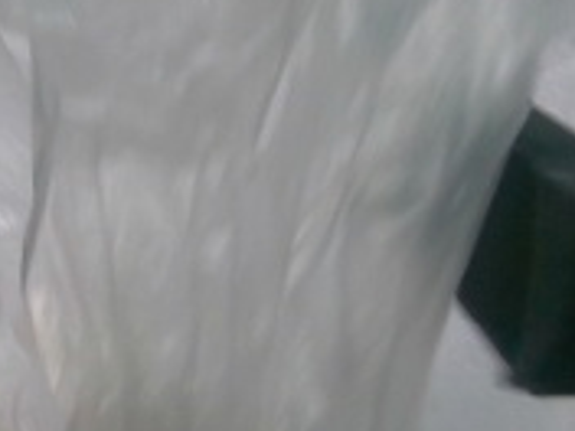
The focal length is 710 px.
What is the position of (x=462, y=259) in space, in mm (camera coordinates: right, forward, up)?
(23, 103, -6)

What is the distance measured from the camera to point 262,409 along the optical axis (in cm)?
16.9

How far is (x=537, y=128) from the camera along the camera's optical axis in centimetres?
9.3

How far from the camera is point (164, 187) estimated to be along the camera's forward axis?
0.638ft

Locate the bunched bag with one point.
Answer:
[223,259]

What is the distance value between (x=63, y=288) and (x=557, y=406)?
4.81 inches

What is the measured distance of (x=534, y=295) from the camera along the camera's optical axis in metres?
0.087

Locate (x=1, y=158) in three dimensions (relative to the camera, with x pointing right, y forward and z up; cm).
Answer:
(-9.4, 22.2, 1.8)

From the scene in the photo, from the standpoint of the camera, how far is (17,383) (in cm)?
18.8

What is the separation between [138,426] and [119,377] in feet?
0.042

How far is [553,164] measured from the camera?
8.5 centimetres

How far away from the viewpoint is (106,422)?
0.178m

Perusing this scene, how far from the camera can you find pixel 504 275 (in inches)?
3.66
